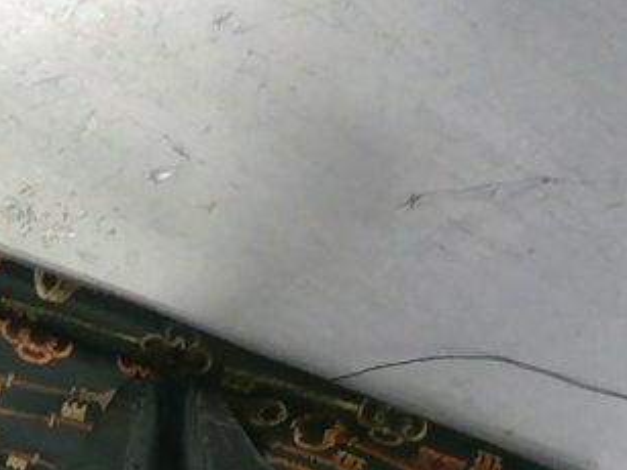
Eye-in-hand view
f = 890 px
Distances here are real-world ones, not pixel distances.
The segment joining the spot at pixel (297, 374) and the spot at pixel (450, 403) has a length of 2.7 cm.
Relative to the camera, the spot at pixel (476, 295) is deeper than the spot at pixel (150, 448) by 2.3 cm.
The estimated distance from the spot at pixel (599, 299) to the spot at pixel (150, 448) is 7.1 cm.
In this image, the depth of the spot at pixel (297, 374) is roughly 14.8 cm.
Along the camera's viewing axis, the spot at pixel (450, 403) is 15.4 cm out.
